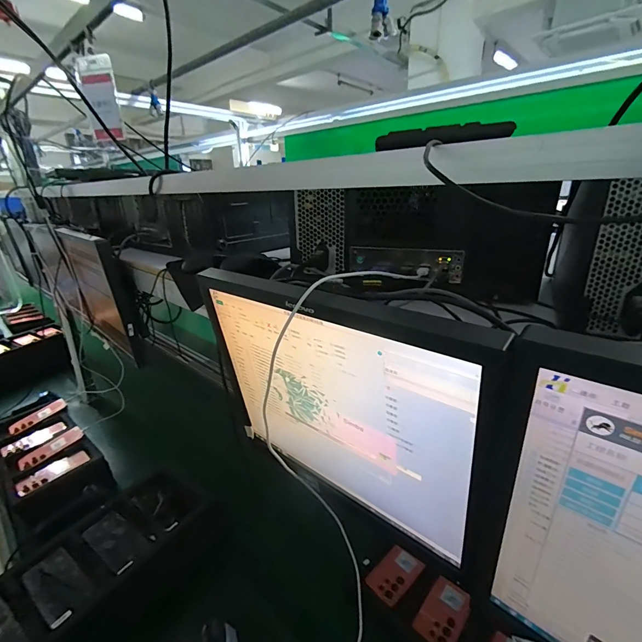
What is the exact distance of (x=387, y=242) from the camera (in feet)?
1.610

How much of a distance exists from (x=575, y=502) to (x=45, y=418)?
1490 millimetres

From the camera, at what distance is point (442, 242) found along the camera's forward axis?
46.5 cm

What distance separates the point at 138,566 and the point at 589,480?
32.86 inches

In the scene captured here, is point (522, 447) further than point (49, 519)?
No

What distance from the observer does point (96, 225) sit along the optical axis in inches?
42.97

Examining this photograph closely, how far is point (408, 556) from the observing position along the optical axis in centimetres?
77.7

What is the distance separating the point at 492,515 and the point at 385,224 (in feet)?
1.183

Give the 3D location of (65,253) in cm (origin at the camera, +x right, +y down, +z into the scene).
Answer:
(-71.8, -19.0, 96.4)

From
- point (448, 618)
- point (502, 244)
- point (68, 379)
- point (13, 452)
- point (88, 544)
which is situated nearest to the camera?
point (502, 244)

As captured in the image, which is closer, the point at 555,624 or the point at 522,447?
the point at 522,447

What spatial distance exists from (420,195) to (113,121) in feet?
1.614

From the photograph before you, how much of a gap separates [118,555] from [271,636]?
1.211ft

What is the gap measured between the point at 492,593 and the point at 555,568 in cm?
9.0

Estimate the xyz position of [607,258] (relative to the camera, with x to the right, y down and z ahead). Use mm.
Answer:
(253, -55, 303)

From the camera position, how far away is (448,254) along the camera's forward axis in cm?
46.5

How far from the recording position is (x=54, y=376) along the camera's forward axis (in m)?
1.579

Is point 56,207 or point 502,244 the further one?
point 56,207

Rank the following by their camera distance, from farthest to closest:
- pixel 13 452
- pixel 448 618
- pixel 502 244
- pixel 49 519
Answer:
pixel 13 452, pixel 49 519, pixel 448 618, pixel 502 244

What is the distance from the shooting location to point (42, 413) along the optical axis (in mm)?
1194

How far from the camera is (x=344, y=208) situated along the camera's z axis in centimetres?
49.8

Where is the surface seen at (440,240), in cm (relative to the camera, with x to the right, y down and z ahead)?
(16.1, -10.9, 46.5)

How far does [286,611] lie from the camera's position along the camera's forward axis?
76.4 centimetres
